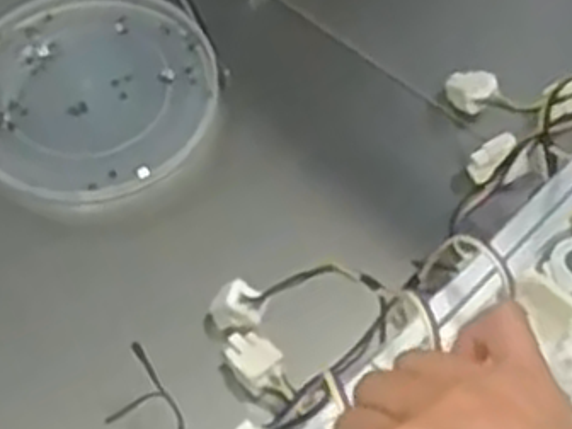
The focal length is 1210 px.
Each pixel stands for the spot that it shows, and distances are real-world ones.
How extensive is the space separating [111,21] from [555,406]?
469 mm

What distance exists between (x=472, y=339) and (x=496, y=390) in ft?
0.171

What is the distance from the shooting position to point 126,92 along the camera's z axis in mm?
753

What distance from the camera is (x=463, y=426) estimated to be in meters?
0.401

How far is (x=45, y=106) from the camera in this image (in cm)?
75.6

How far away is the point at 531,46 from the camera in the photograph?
1.145 meters

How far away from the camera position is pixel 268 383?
640 mm

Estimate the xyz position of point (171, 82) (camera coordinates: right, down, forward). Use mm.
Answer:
(-72, -83, 757)

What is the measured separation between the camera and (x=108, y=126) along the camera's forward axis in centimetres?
74.4

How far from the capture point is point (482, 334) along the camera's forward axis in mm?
459

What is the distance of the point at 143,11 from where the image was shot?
2.604 ft

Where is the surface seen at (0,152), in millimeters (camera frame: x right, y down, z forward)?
(-175, -38, 739)

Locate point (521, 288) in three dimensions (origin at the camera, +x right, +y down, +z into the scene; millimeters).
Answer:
(100, 31, 519)

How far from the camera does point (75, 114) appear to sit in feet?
2.459
